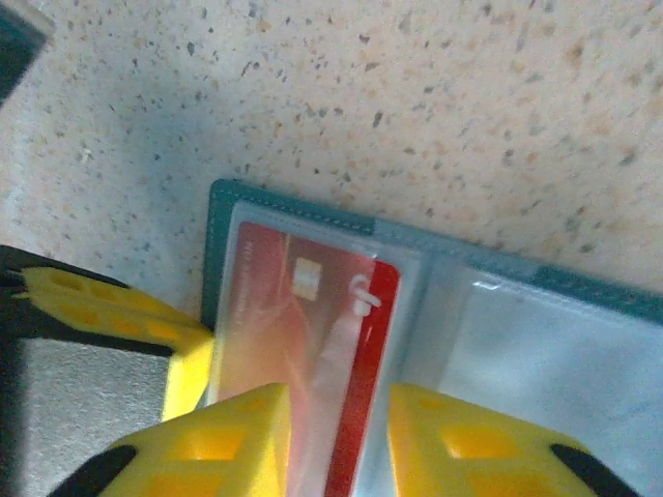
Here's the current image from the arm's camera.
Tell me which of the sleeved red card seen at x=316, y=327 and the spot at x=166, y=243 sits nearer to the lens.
the sleeved red card seen at x=316, y=327
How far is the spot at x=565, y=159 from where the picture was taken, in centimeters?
9.2 centimeters
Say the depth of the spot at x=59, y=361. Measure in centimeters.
8.7 centimeters
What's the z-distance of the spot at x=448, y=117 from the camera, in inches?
4.0 inches
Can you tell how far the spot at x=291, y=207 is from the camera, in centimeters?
12.5 centimeters
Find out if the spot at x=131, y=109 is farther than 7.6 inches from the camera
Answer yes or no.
no
